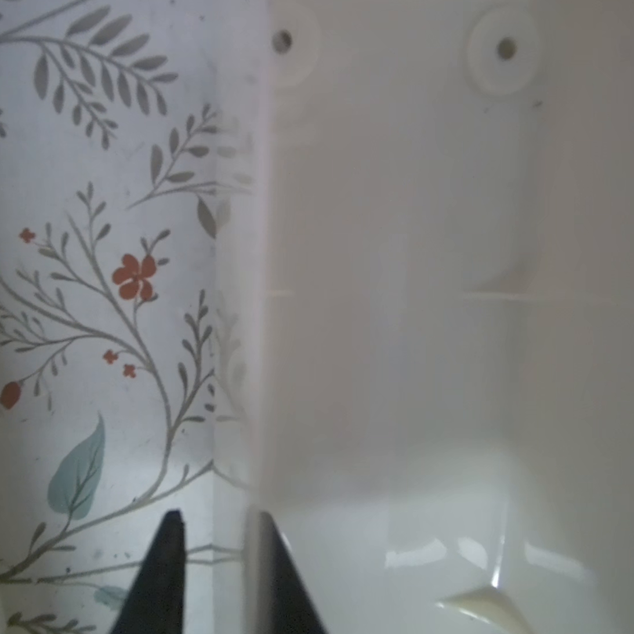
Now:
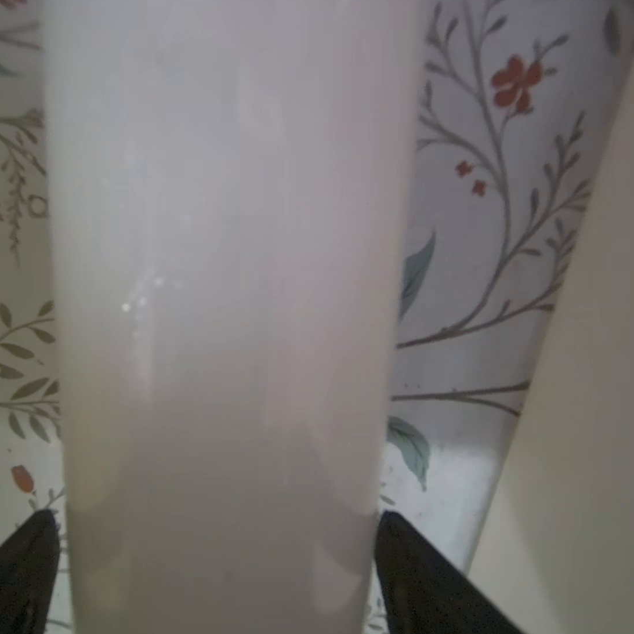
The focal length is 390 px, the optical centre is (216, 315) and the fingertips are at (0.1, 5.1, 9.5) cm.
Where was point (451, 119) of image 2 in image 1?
[87, 317]
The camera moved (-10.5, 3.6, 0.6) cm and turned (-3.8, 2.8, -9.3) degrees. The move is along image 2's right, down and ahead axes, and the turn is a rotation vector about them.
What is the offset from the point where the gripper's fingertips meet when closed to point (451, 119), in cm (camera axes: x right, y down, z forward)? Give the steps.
Match in image 1: (87, 317)
Lens distortion: small
With the camera's turn undone = (87, 317) rotated by (3.8, -2.8, 9.3) degrees = (69, 268)
Shift in x = 69 - 451 = -382 px
Pixels from centre = 69 - 216 = -147 px
Depth = (focal length · move right - pixels from centre · move ahead) / shift = (390 · (-10.5) - (-147) · 0.6) / (-382) = (-4095 - (-88.2)) / (-382) = -4006.8 / (-382) = 10.5 cm
Right of the camera ≈ 6.3 cm
Down from the camera ≈ -4.9 cm
From the fingertips = (right, down, depth) - fingertips = (6.3, -4.9, 10.5) - (0.1, 5.1, 9.5) = (6.2, -10.0, 1.0) cm
Between the fingers? no
